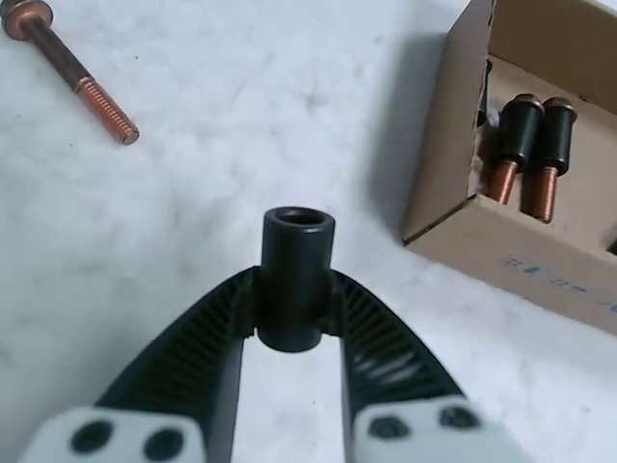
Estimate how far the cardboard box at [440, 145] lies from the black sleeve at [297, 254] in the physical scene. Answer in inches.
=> 4.3 inches
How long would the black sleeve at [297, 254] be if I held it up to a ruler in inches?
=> 1.6 inches
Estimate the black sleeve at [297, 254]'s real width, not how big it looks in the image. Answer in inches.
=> 0.8 inches
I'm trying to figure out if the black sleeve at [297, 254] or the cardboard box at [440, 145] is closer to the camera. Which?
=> the black sleeve
